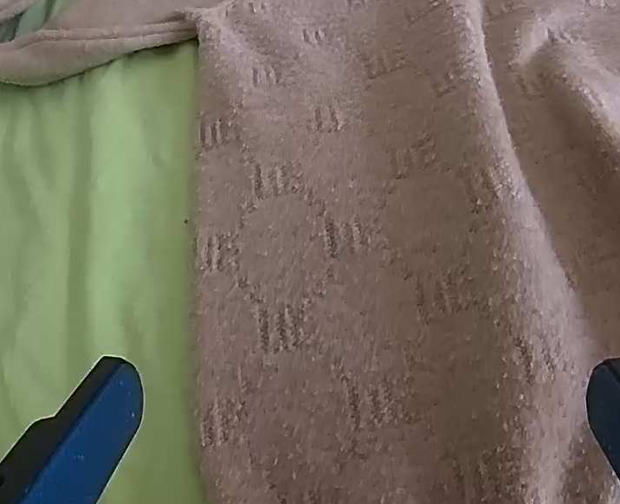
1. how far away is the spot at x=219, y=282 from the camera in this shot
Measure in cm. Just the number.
23.4
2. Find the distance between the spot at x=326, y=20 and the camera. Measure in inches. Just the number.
12.5
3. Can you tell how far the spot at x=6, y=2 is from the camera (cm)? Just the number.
36.9
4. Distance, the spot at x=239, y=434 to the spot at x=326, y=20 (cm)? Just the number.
24.9
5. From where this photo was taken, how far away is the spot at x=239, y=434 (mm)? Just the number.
200
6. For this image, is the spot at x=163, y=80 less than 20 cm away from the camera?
no
